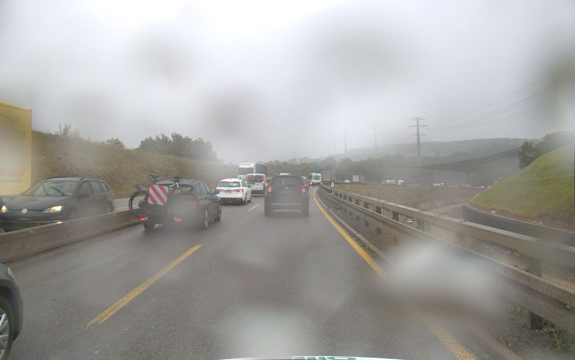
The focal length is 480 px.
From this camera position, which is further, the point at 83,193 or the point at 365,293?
the point at 83,193

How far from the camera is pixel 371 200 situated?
526 inches

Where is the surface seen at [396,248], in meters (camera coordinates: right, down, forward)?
(2.18, 1.42, 10.13)

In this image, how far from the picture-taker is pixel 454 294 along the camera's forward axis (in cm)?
603

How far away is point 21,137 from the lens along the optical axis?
16404mm

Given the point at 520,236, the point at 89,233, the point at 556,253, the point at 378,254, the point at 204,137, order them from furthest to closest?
the point at 204,137, the point at 89,233, the point at 378,254, the point at 520,236, the point at 556,253

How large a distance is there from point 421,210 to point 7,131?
1357 cm

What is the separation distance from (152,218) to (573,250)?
1041cm

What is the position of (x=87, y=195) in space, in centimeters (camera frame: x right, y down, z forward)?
(-500, 42, 1180)

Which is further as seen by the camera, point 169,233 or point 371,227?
point 371,227

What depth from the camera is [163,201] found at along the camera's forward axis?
12522 millimetres

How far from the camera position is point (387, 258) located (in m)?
8.95

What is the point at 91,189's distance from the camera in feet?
39.4

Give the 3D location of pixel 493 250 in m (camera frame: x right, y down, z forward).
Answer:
(2.27, 0.79, 5.46)

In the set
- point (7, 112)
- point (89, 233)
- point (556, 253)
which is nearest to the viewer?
point (556, 253)

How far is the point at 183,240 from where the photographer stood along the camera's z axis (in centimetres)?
1277

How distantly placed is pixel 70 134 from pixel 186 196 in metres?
50.1

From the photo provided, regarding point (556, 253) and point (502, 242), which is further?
point (502, 242)

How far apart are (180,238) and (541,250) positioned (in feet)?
31.6

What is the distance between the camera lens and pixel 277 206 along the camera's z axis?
61.4 feet

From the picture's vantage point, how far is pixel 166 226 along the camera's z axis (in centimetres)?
1249

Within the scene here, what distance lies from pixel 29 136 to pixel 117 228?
5.70 metres

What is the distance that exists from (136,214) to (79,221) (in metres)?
1.35
